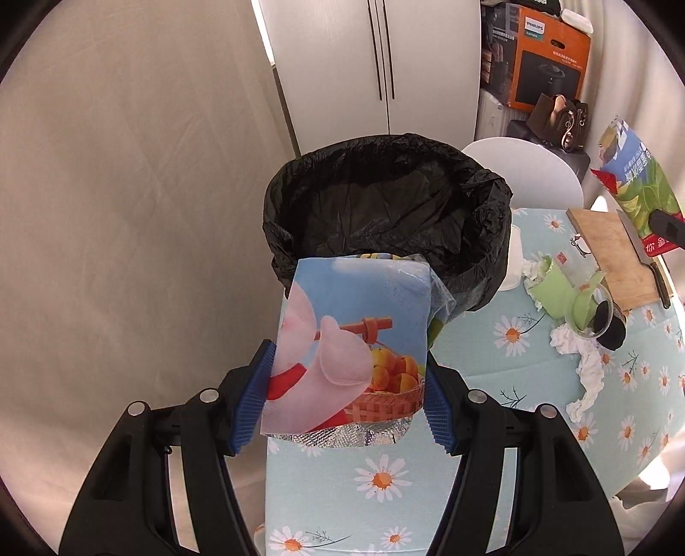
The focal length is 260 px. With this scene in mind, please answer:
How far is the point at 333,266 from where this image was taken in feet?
0.395

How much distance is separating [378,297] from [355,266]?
0.019m

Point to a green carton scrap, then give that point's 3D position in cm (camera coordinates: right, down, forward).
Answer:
(556, 294), at (31.7, 2.4, 29.4)

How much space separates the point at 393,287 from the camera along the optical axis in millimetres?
108

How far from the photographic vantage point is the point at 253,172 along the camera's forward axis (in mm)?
742

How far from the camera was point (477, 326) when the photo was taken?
1.091ft

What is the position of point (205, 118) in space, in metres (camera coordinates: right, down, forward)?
(-0.307, -0.361, 0.457)

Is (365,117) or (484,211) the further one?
(365,117)

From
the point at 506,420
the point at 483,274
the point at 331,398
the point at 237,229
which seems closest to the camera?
the point at 506,420

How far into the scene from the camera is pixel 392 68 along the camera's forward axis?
3.049 ft

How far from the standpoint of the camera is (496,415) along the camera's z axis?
0.063 metres

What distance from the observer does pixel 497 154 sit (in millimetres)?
485

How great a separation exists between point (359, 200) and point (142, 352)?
0.393m

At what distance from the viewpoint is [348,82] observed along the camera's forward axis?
1.003 metres

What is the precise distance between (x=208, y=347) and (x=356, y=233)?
0.368 m

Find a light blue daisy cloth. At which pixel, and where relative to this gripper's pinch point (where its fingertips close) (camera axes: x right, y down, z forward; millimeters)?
[376,474], offset (42, 201, 120)

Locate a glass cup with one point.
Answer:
(599, 316)

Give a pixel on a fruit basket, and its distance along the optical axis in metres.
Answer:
[391,388], 0.091 metres

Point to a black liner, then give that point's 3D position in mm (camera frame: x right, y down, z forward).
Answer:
[385,205], at (63, -106, 370)

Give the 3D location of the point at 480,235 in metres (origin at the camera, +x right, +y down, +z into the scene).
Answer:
(0.126, -0.040, 0.215)

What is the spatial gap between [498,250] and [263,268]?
715mm
